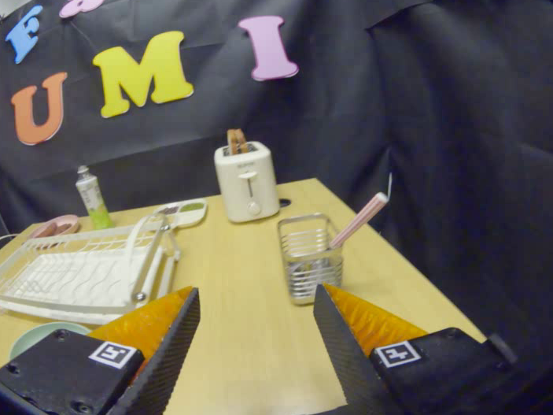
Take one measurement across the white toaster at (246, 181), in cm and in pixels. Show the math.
True span: about 12.0 cm
Edges: (219, 187), (275, 176)
Span in pixels = sqrt((275 - 219)^2 + (187 - 176)^2) = 57 px
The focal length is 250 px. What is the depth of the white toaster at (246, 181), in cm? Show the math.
Distance = focal length * true span / span in pixels = 250 * 12.0 / 57 = 52.6 cm
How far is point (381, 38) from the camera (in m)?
0.657
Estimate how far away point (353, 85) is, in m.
0.770
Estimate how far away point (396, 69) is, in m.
0.664
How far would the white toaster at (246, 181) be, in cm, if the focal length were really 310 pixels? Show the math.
Distance = focal length * true span / span in pixels = 310 * 12.0 / 57 = 65.3 cm
